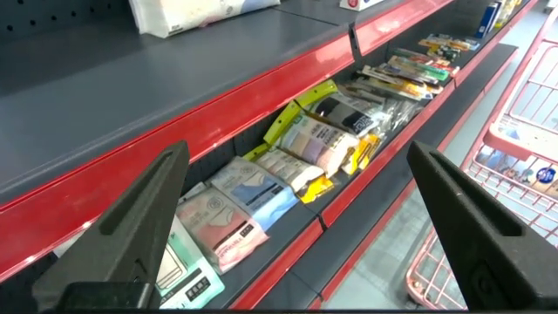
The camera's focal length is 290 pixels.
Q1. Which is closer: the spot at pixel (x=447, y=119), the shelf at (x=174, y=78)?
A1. The shelf at (x=174, y=78).

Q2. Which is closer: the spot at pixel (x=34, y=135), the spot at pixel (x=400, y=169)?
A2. The spot at pixel (x=34, y=135).

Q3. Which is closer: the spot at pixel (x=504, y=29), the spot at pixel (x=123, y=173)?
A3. The spot at pixel (x=123, y=173).

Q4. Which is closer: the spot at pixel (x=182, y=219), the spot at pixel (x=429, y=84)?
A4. The spot at pixel (x=182, y=219).

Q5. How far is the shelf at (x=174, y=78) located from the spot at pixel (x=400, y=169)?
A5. 120.1 cm.

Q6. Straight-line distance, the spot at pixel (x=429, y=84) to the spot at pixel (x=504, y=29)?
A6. 86.3 cm.

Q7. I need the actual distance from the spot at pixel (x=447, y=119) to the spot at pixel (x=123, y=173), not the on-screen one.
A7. 171.7 cm.

